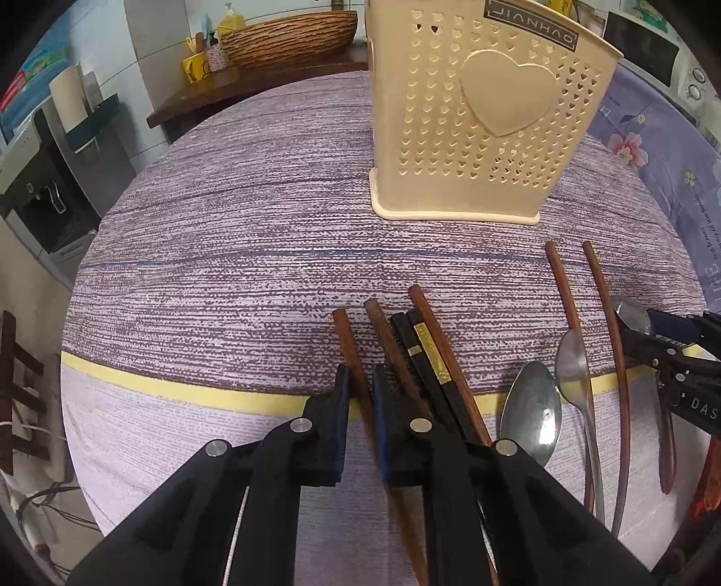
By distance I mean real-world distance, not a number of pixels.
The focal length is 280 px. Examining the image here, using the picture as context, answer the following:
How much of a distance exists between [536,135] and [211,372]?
0.225m

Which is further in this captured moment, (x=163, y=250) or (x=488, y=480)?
(x=163, y=250)

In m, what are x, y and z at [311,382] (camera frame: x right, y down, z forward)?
(-0.024, 0.039, 0.128)

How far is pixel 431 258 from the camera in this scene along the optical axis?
16.2 centimetres

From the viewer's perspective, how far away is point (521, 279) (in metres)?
0.154

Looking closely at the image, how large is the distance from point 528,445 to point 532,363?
0.040m

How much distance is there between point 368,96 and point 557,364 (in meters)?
0.376

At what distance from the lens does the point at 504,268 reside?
15.8cm

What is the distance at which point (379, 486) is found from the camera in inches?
4.08

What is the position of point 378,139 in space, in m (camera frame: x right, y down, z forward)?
(0.009, -0.089, 0.132)

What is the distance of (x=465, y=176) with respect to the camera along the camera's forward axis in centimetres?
14.7

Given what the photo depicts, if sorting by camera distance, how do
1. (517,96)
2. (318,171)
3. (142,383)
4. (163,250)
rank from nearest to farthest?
(517,96) < (142,383) < (163,250) < (318,171)

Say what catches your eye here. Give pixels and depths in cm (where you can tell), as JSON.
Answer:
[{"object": "cream perforated utensil holder", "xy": [487, 112], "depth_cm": 10.5}, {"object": "water dispenser", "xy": [49, 198]}, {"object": "yellow band", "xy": [180, 387]}, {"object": "woven basket", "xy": [288, 40]}, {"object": "brown chopstick", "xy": [347, 342], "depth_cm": 13.7}]

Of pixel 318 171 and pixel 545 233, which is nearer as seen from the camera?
pixel 545 233

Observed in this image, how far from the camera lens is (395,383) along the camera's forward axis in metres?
0.126

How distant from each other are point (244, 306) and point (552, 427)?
0.175m

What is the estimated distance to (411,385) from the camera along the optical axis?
4.80 inches

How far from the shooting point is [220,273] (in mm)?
159
